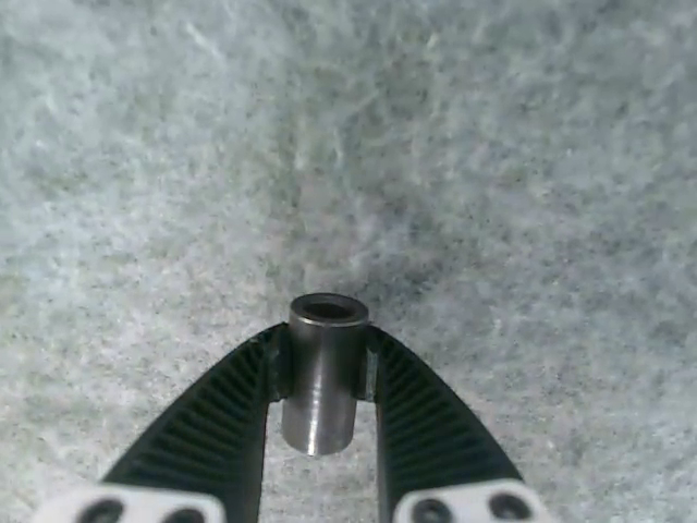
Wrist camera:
the depth at pixel (x=445, y=98)?
That's 112 millimetres.
For this photo, is pixel (x=535, y=345) or pixel (x=230, y=147) closer to the camera?
pixel (x=230, y=147)
depth of the short dark sleeve @ (x=321, y=409)
The short dark sleeve @ (x=321, y=409) sits about 118 millimetres away.
Is it more than 260 millimetres from the camera to pixel (x=17, y=311)?
Nope.
Let me know the depth of pixel (x=374, y=246).
It's 128 millimetres away.
Is distance camera to pixel (x=307, y=117) smaller than 60 millimetres?
Nope.
Estimate the camera's range to pixel (x=682, y=26).
Its depth is about 105 millimetres.
In three-dimensional space, how far apart are pixel (x=682, y=26) and the short dark sleeve @ (x=321, y=409)?
Approximately 117 millimetres.
